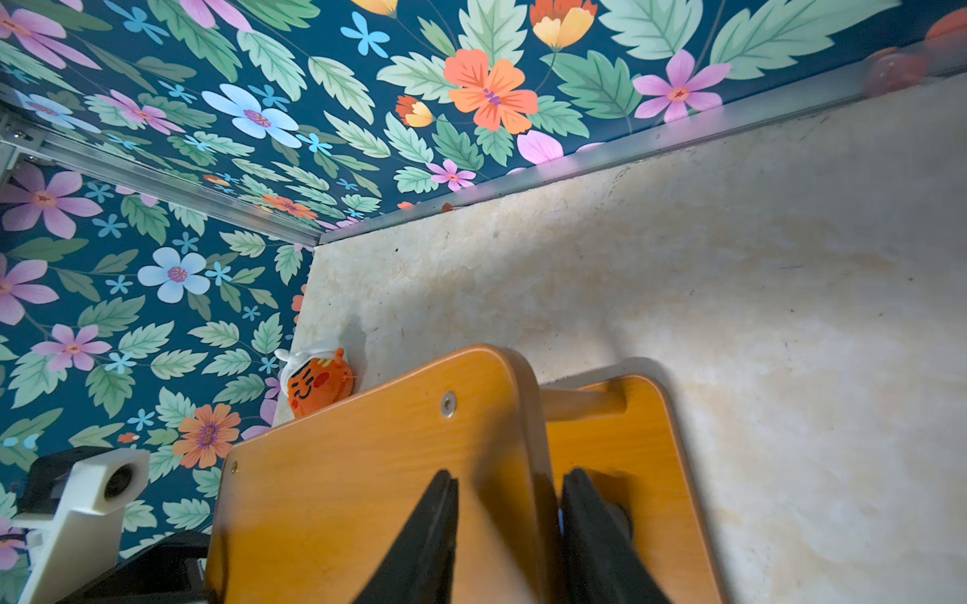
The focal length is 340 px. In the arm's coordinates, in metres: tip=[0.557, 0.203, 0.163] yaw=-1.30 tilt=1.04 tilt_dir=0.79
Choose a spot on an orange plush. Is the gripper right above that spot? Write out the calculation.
Orange plush: at (316, 383)
Going straight down, the gripper lands at: (500, 486)
Gap right in the picture ≈ -0.384 m
Gap up in the picture ≈ 0.068 m
Picture right, in the arm's axes = (cos(yaw), sin(yaw)) = (cos(-1.30), sin(-1.30)) = (0.267, -0.964)
Picture up, in the arm's axes = (-sin(yaw), cos(yaw)) = (0.964, 0.267)
Move = gap right · picture right + gap up · picture up = -0.384 · (0.267, -0.964) + 0.068 · (0.964, 0.267) = (-0.037, 0.388) m
New position = tip + move = (0.557, 0.203) + (-0.037, 0.388) = (0.520, 0.591) m
Distance to move = √((-0.037)² + 0.388²) = 0.390 m
Lined up (within 0.02 m)? 0.390 ≥ 0.02, so no
